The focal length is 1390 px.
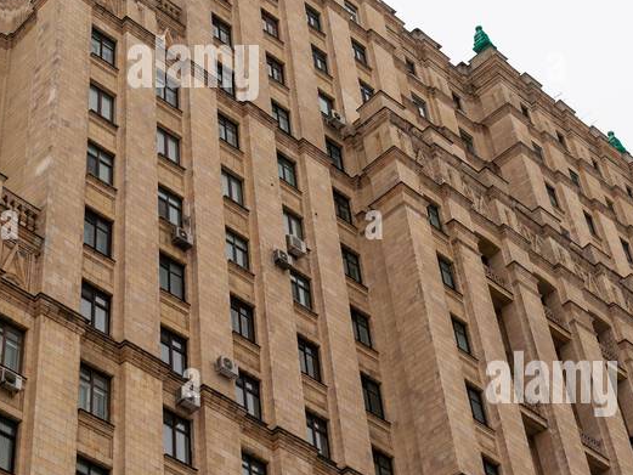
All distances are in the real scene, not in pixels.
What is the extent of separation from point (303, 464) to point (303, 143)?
15461 mm

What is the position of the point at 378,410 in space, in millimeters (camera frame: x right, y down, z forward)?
(1937, 5467, 45126)

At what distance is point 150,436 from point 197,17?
68.2ft

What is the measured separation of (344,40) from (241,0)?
22.9 ft

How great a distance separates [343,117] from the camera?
183 ft

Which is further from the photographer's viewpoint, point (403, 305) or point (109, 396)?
point (403, 305)

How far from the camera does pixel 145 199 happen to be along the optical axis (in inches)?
1611

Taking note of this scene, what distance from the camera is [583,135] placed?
76.6 meters

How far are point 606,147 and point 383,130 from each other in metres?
27.8

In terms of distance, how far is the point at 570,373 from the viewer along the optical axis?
5286 centimetres

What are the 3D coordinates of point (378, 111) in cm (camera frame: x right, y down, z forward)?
(242, -494, 5436)

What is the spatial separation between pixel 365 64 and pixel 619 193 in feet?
64.3

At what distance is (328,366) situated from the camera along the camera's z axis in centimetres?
4341

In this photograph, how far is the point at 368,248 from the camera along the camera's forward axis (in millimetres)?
50939

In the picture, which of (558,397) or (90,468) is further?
(558,397)

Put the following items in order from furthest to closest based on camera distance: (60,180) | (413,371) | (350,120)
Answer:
(350,120)
(413,371)
(60,180)

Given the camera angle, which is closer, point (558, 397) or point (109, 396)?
point (109, 396)

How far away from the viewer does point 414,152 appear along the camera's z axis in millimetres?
54336

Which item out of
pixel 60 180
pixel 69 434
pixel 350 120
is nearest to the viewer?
pixel 69 434

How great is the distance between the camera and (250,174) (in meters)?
47.0

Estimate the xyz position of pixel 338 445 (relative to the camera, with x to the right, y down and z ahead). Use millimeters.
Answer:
(604, 6032, 41276)

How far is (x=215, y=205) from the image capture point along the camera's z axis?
43.8 meters

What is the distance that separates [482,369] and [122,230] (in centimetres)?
1465
